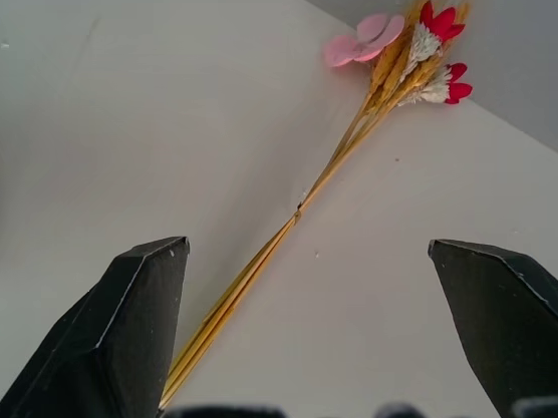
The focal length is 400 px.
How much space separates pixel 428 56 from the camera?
21.6 cm

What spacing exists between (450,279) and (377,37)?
0.557 feet

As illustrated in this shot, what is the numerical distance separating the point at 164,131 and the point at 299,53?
94mm

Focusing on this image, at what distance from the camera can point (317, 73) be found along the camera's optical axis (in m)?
0.23

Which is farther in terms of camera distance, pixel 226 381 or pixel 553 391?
pixel 226 381

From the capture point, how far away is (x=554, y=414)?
46 millimetres

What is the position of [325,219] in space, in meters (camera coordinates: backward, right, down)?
(-0.211, 0.025, 0.005)

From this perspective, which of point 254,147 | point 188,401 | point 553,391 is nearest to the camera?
point 553,391

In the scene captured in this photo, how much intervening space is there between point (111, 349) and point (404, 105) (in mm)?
221

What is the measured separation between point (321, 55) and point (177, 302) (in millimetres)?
189

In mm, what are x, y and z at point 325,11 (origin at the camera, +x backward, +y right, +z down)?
(-248, 29, -124)

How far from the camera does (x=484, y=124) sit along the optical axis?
242 millimetres

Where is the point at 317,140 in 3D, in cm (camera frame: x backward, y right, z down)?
(-22.3, 2.2, -3.8)

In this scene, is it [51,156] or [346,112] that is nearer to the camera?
[51,156]

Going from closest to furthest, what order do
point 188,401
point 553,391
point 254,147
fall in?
1. point 553,391
2. point 188,401
3. point 254,147

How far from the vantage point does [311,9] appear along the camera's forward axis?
24.7 centimetres

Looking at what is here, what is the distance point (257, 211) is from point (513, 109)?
0.576ft

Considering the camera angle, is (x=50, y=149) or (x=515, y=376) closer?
(x=515, y=376)

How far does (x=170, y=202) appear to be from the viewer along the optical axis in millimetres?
201

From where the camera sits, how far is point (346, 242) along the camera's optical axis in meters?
0.21

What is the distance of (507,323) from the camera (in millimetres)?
73

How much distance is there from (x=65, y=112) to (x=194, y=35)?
0.276 ft

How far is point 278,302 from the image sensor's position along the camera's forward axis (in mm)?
195
